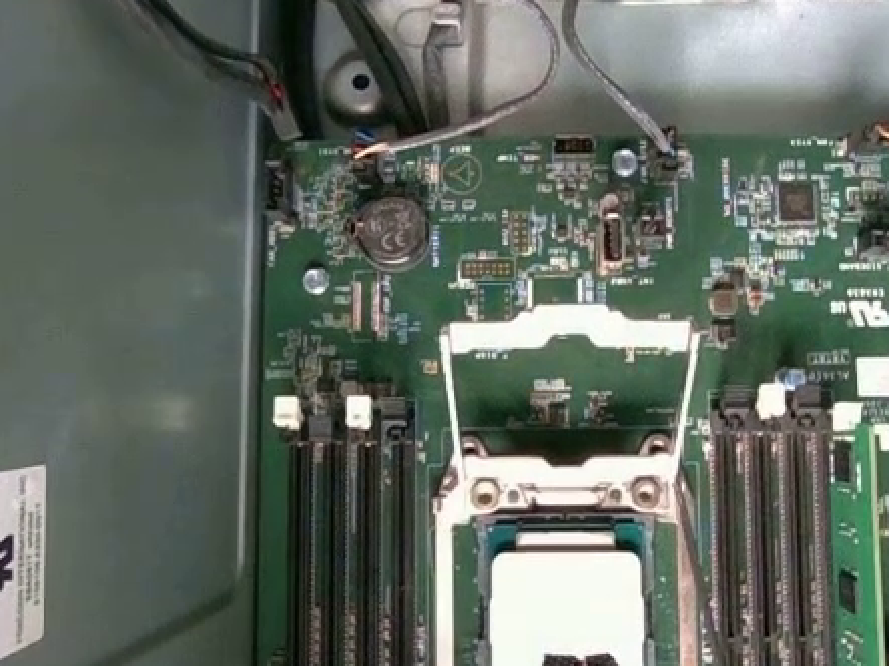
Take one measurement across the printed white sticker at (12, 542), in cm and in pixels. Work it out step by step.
Actual size ≈ 3.0 cm
Endpoints: (12, 472), (12, 654)
Size in the image = 654 - 472 = 182 px
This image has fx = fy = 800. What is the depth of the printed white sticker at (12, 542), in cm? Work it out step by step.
Distance = focal length · actual size / size in the image = 800 · 3.0 / 182 = 13.2 cm
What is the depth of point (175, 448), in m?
0.19
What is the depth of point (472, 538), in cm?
23.3
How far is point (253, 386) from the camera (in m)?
0.24
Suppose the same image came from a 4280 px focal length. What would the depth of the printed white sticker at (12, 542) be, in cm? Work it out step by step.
Distance = focal length · actual size / size in the image = 4280 · 3.0 / 182 = 70.5 cm
